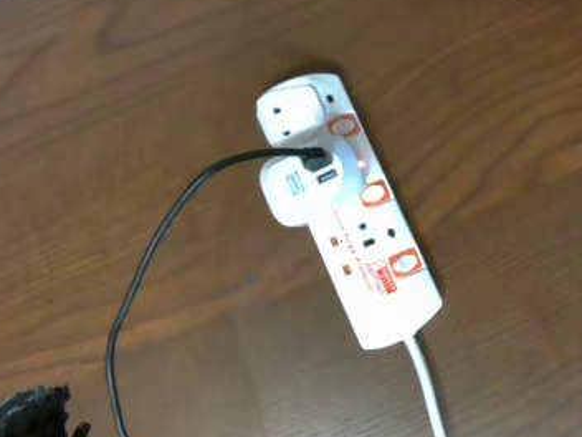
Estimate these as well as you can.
lateral correction for the socket: right
the socket forward separation from fingertips along the gripper's pointing direction: 283 mm
